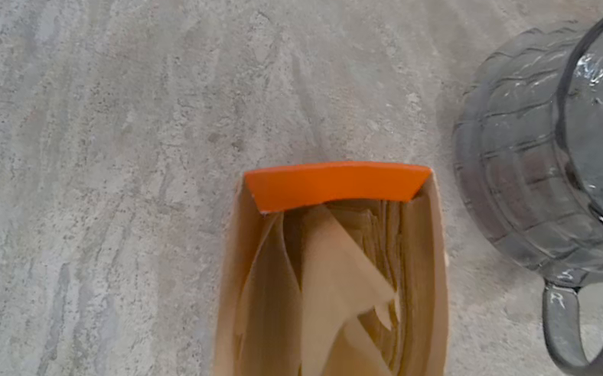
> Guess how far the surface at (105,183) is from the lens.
27.1 cm
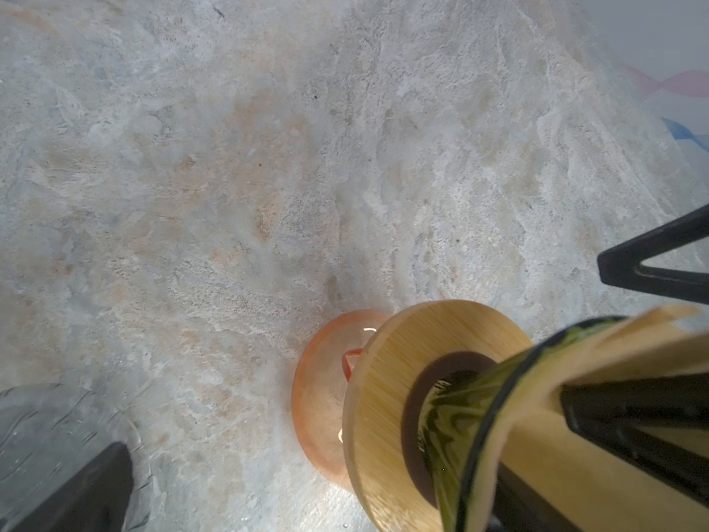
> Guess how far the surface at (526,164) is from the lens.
32.3 cm
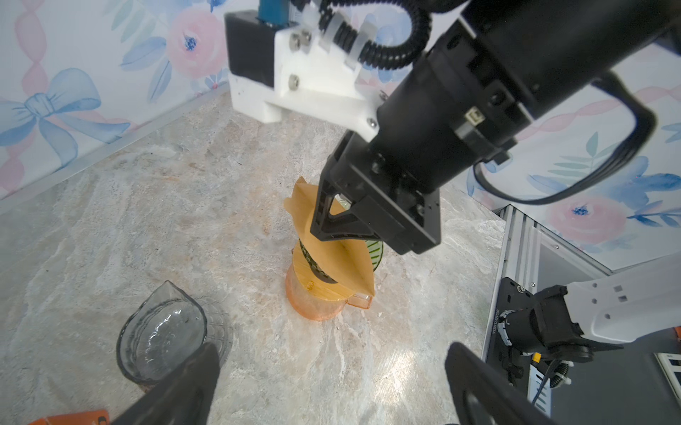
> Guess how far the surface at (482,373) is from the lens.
7.3 cm
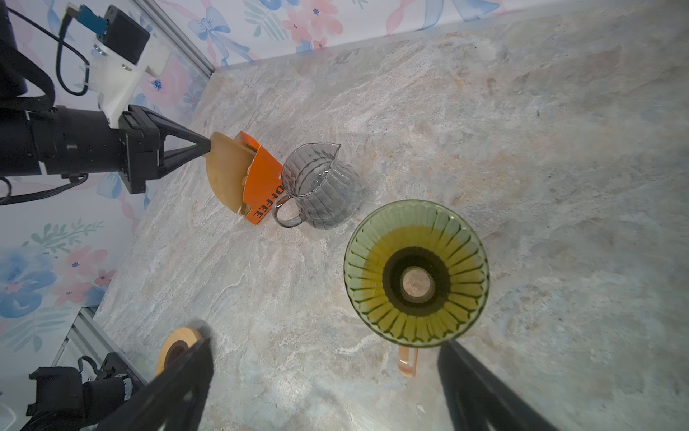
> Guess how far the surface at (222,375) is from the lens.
38.4 cm
